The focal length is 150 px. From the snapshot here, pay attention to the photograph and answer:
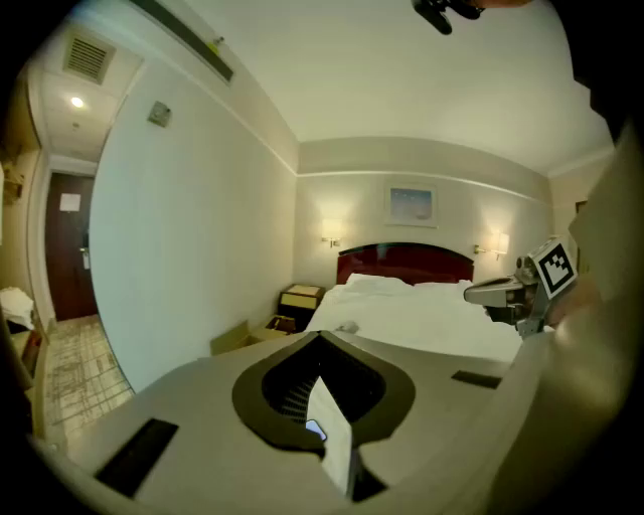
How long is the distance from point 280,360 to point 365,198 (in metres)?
2.31

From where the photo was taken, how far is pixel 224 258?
110.4cm

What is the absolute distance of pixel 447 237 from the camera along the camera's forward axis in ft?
5.96

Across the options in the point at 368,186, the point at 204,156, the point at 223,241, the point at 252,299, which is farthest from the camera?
the point at 368,186

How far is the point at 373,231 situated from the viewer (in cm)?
207.3

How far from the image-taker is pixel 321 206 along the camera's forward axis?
222.5 cm

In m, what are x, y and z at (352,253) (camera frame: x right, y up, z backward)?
(0.497, 0.036, -2.143)

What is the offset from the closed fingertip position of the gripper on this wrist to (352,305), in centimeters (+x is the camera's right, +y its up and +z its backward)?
(26.3, -32.8, -103.0)

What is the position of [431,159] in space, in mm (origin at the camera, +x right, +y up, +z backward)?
(1766, 1518, -1813)

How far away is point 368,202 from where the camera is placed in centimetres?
207.5

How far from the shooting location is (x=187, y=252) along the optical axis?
0.80 metres

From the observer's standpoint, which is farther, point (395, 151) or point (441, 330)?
point (395, 151)

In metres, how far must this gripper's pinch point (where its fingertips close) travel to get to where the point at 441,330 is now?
1.17

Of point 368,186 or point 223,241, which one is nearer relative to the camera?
point 223,241

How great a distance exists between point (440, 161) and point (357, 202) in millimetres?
1557

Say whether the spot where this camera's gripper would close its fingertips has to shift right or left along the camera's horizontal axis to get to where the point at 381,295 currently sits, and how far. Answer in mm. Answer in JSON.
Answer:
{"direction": "right", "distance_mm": 545}

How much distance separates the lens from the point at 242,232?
1262 mm

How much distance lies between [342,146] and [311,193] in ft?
3.10

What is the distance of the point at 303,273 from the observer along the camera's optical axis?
232.5 cm

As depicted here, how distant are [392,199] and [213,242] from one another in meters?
2.23

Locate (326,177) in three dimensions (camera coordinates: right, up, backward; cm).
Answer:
(13.3, 121.8, -218.8)

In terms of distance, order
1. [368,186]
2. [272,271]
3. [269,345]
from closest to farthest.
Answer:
[269,345] → [272,271] → [368,186]

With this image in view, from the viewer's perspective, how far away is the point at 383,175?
6.596ft

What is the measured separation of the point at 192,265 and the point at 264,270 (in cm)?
82.0

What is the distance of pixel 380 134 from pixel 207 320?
317.4 cm

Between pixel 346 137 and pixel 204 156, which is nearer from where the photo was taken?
pixel 204 156

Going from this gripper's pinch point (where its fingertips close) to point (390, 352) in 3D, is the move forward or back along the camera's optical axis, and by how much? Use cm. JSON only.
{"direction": "back", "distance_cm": 3.3}
